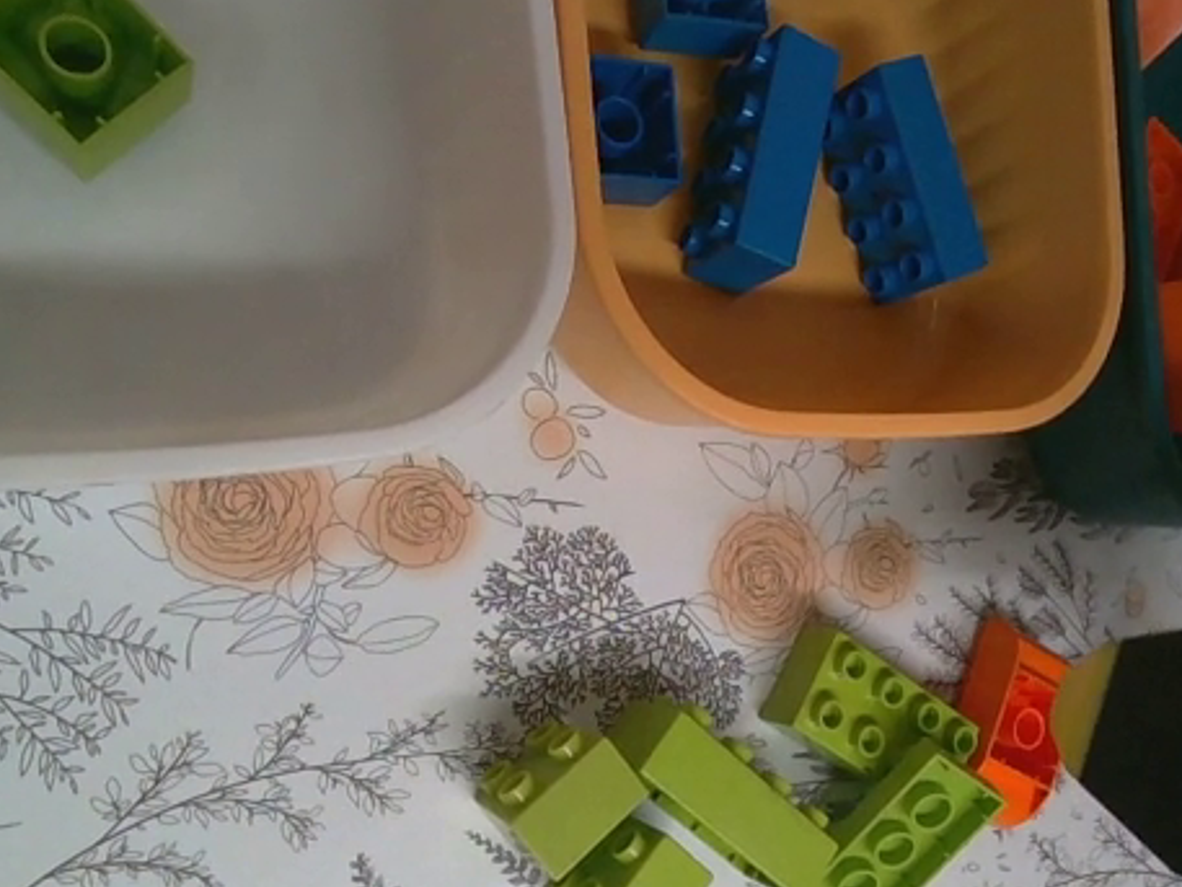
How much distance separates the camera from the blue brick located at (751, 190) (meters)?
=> ~0.262m
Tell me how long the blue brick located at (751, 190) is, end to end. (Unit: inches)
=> ~2.8in
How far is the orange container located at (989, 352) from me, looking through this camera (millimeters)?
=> ~300mm
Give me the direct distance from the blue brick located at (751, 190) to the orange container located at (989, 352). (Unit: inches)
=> ~3.6in
